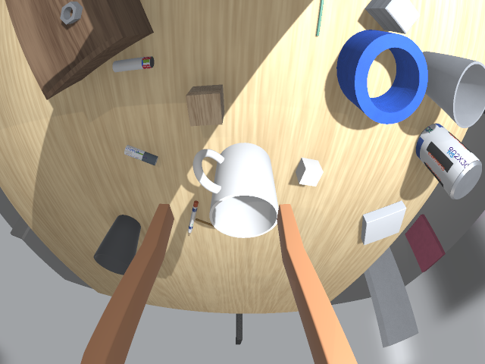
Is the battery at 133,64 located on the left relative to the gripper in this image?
yes
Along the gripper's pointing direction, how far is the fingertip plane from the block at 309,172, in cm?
approximately 14.3 centimeters
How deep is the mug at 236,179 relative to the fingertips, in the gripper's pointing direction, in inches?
approximately 3.8 inches
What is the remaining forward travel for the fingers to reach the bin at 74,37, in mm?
approximately 164 millimeters
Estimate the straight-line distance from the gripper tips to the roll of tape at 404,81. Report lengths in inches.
approximately 10.4 inches
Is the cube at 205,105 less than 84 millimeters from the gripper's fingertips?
no
